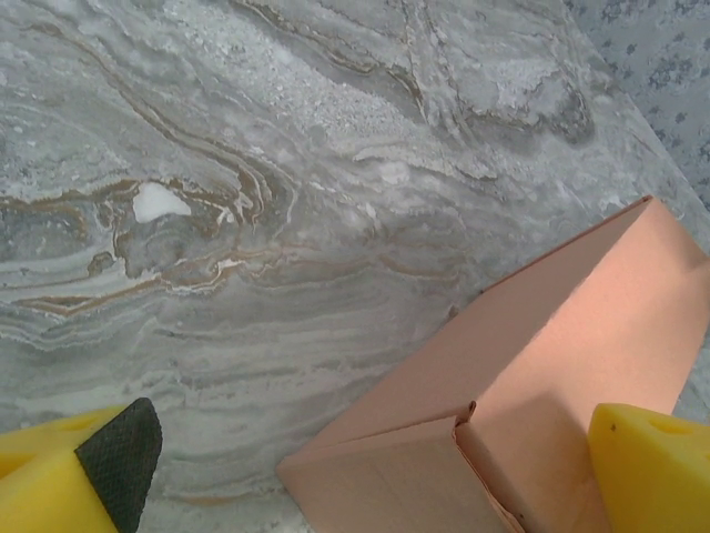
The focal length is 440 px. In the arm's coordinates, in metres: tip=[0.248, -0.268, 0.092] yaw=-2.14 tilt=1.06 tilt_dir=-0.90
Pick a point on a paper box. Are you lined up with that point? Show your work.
Paper box: pixel (467, 441)
Going straight down, the gripper lands at: (255, 464)
Offset right in the picture ~ 0.011 m
Offset up in the picture ~ -0.004 m
Picture right, in the arm's axes = (cos(yaw), sin(yaw)) = (cos(-2.14), sin(-2.14)) = (-0.539, -0.842)
Picture up, in the arm's axes = (-sin(yaw), cos(yaw)) = (0.842, -0.539)
Move = offset right * picture right + offset up * picture up = 0.011 * (-0.539, -0.842) + (-0.004) * (0.842, -0.539) = (-0.009, -0.007) m
Target = tip + move = (0.248, -0.268) + (-0.009, -0.007) = (0.239, -0.275) m
Length of the move = sqrt((-0.009)**2 + (-0.007)**2) = 0.011 m
Lined up (within 0.02 m)? 0.011 < 0.02, so yes
